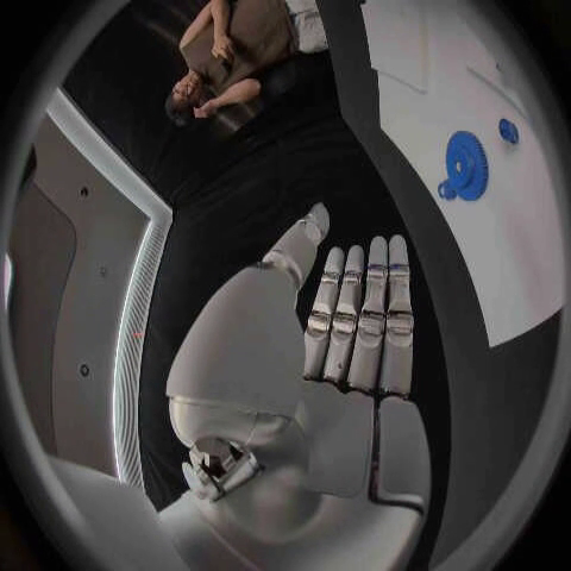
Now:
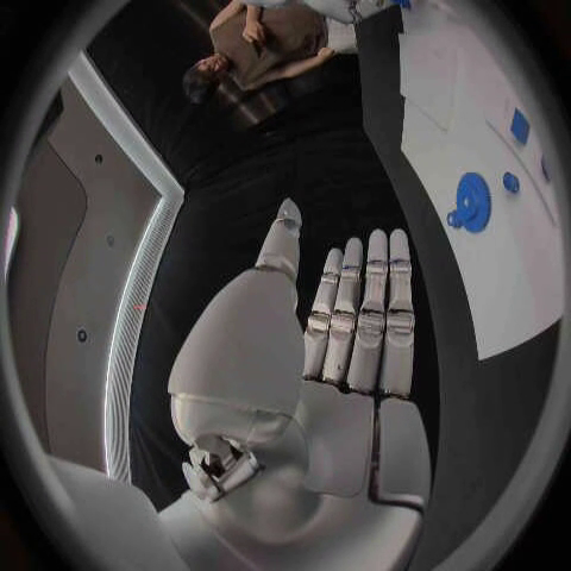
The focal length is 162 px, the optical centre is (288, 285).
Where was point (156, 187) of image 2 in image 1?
[144, 211]
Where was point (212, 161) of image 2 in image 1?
[196, 176]
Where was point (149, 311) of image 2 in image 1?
[148, 336]
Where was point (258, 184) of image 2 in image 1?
[243, 192]
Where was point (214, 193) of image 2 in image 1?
[201, 208]
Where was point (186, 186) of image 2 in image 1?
[173, 205]
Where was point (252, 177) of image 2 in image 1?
[237, 186]
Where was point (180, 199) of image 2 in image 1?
[169, 219]
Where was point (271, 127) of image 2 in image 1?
[252, 133]
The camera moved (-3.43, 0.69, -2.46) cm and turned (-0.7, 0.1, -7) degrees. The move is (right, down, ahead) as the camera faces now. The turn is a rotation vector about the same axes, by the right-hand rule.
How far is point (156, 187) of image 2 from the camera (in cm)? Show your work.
Same point in image 1: (144, 211)
Lens distortion: too large to triangulate
Depth by eye ≈ 120.7 cm
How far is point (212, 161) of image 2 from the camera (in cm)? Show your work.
Same point in image 1: (196, 176)
Lens distortion: too large to triangulate
Depth by eye ≈ 129.0 cm
